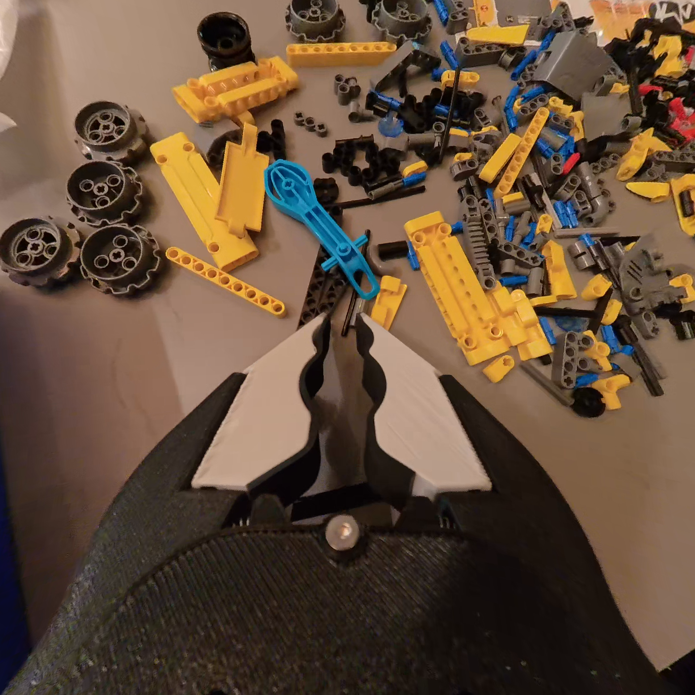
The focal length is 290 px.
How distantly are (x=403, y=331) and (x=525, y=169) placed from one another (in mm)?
136

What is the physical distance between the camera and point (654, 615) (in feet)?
0.458

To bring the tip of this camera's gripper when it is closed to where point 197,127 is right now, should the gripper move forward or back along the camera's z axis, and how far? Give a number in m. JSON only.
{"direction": "forward", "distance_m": 0.020}

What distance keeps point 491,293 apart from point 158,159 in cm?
20.6

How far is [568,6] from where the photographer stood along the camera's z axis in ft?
0.663

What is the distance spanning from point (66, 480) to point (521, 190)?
293 millimetres

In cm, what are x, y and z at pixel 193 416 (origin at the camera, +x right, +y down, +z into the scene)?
(-4.2, 1.9, 8.0)

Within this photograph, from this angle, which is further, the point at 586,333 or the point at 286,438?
the point at 586,333

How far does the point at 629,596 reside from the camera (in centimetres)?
14.1

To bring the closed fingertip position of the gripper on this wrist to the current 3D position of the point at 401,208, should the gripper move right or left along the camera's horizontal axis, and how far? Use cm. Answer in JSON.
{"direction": "right", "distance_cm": 3.3}

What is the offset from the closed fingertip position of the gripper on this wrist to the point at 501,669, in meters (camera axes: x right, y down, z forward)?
(0.020, 0.057, -0.114)

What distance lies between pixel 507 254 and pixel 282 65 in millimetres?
183

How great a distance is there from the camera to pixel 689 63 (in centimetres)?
20.3

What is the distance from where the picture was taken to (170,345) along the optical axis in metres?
0.155

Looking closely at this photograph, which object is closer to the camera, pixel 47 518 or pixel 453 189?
pixel 47 518

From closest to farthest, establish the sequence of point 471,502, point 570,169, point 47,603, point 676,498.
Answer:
point 471,502, point 47,603, point 676,498, point 570,169

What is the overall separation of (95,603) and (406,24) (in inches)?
11.47

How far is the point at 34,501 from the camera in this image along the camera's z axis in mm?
138

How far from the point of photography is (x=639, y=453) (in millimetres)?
154

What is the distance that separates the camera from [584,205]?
0.176 metres

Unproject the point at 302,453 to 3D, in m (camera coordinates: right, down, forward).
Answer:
(-0.011, 0.025, 0.070)

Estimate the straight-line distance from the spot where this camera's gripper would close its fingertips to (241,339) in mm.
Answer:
58

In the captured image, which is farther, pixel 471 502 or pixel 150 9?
pixel 150 9

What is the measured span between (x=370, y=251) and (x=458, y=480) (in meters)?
0.129

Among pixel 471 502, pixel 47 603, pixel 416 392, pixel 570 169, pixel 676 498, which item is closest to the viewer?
pixel 471 502

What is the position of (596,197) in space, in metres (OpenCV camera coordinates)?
(0.150, -0.090, 0.176)

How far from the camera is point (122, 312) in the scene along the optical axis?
0.517 ft
